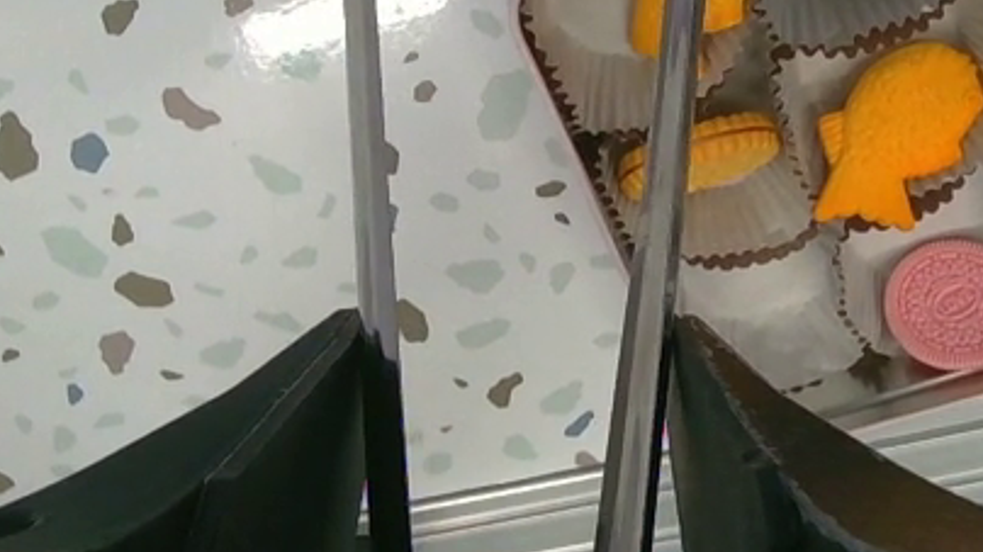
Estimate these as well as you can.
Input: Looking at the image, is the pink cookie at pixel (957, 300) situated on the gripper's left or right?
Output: right
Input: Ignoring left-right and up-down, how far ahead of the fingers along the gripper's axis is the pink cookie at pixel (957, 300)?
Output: 3.6 in
